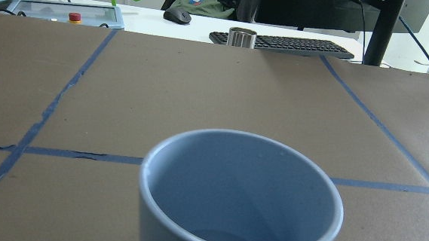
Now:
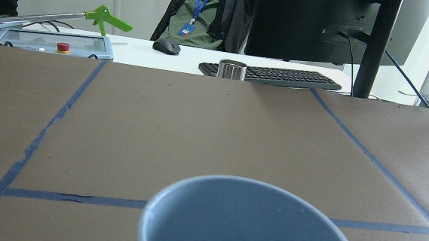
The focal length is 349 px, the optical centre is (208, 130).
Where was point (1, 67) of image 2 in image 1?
[16, 36]
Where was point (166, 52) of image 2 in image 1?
[176, 21]
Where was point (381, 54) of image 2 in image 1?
[395, 21]
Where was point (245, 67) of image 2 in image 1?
[255, 35]
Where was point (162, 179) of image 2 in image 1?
hidden
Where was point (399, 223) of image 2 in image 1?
[399, 183]
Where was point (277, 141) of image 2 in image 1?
[283, 107]
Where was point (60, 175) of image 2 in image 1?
[76, 136]
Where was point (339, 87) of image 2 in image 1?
[352, 56]
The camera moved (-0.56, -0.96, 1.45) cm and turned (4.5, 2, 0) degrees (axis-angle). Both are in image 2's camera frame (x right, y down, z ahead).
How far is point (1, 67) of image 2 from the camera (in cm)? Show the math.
Same point in image 1: (16, 36)
Lens distortion: small
Corrected for the turn = (16, 36) rotated by (-4.5, -2, 0) degrees = (3, 63)
Shift in y = 63 − 67 = -4 px, too small to triangulate
Depth by eye ≈ 53.1 cm
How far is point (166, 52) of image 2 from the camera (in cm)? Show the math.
Same point in image 1: (176, 21)
Lens distortion: small
Corrected for the turn = (176, 21) rotated by (-4.5, -2, 0) degrees = (164, 50)
Shift in x = 164 − 166 = -2 px, too small to triangulate
Depth by eye ≈ 117.7 cm
